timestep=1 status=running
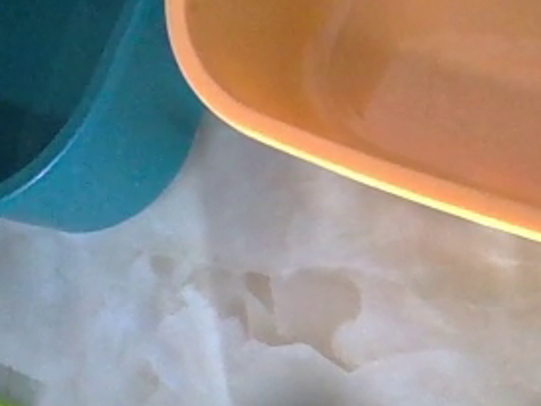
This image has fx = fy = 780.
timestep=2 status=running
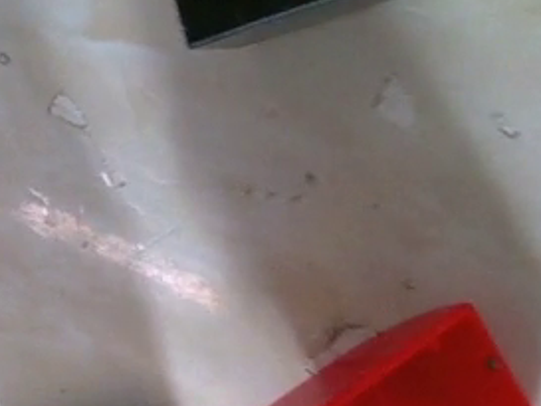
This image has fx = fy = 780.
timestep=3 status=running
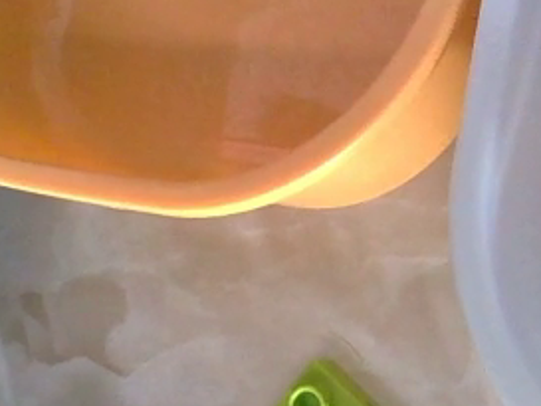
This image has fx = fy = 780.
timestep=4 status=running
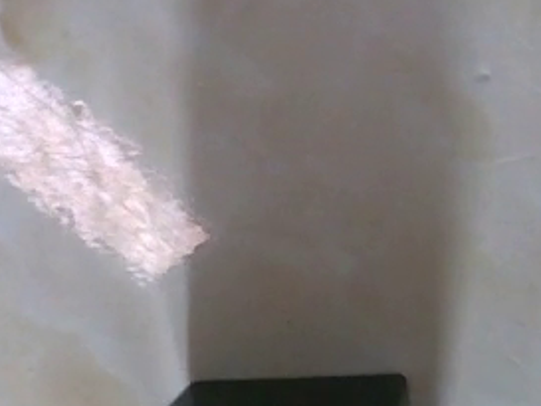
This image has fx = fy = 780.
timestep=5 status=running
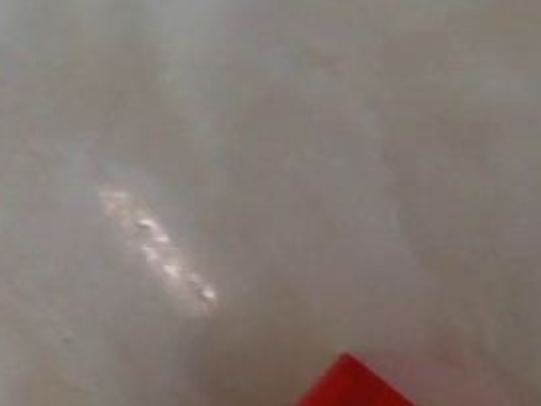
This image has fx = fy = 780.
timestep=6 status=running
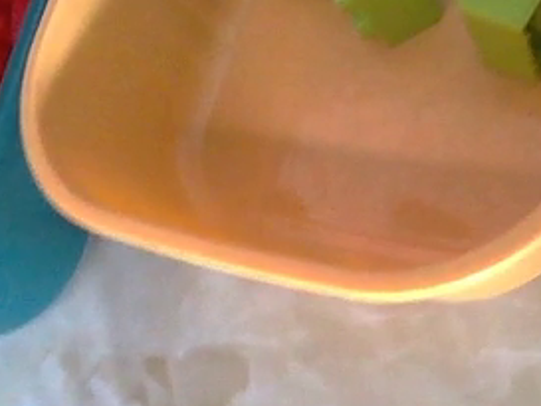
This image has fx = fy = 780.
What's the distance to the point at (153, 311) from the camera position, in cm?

26.3

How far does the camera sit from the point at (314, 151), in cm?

24.9

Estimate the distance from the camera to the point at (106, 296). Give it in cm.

27.4

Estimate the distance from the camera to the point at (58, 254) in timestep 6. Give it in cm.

26.3

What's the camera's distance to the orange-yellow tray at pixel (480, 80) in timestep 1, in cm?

22.7

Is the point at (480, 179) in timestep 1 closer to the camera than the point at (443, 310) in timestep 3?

nope

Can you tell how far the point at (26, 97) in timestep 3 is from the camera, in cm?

23.3

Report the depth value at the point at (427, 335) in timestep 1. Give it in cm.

21.6

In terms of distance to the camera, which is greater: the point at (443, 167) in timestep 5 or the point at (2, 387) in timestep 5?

point at (2, 387) in timestep 5

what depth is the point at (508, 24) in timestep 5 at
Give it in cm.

9.7

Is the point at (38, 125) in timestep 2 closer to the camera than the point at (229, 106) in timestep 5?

nope

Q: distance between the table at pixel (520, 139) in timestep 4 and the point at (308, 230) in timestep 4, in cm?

3.0

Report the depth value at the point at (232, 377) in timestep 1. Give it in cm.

23.9

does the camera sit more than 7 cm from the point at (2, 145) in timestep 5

yep

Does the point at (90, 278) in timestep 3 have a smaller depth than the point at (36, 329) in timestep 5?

nope

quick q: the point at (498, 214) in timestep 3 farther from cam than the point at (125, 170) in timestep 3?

nope

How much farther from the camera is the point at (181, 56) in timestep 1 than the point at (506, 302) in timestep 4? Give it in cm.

9.7

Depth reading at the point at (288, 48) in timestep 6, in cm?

26.6

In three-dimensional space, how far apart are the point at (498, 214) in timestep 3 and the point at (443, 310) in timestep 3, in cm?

6.8

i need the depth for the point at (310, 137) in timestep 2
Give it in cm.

12.1

